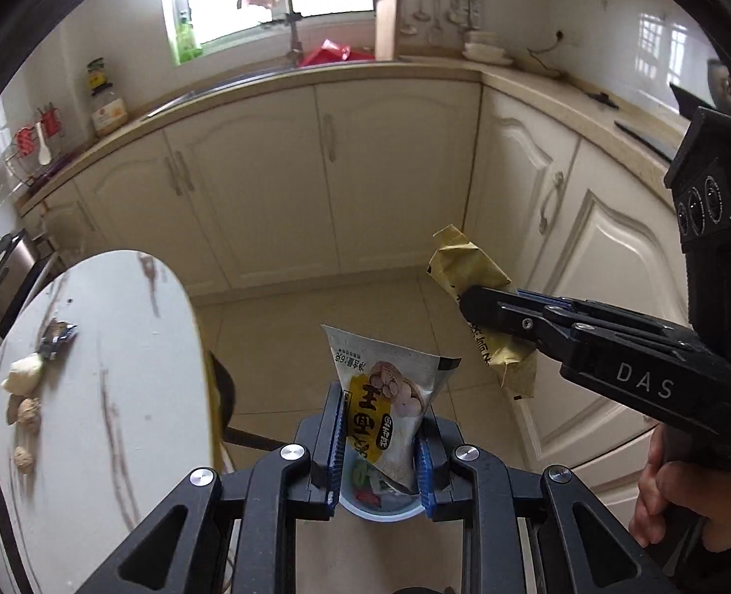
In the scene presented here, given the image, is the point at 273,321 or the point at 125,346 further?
the point at 273,321

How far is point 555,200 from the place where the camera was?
498 mm

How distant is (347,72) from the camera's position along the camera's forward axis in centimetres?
61.2

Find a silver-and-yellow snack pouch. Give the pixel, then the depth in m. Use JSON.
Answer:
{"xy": [389, 396], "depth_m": 0.092}

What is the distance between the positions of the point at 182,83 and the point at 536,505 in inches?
60.09

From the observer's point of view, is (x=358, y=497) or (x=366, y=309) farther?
(x=366, y=309)

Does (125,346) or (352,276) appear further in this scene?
(352,276)

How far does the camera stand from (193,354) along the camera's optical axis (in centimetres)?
20.6

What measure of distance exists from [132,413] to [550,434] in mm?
774

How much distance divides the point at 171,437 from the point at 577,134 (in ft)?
2.08

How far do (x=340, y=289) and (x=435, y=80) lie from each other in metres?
0.81

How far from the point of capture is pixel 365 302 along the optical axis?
3.794 ft

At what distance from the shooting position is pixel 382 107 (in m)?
0.69

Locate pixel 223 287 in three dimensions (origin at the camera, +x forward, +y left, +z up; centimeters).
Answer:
(108.8, 52.8, 4.1)

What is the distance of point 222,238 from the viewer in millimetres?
929

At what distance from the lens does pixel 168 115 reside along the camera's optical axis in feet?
1.98

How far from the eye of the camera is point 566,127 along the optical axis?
40.1cm

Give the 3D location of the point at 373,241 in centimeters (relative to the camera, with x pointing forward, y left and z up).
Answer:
(101.9, -2.6, 18.1)

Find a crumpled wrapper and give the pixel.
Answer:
[57, 335]
